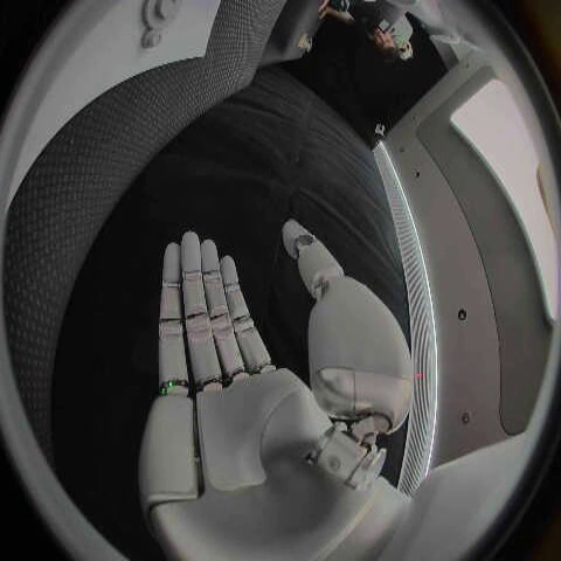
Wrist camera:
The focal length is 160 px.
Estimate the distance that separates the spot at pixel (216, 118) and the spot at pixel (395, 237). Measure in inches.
83.7
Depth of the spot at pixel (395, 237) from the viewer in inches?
64.3
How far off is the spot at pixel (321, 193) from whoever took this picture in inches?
41.6
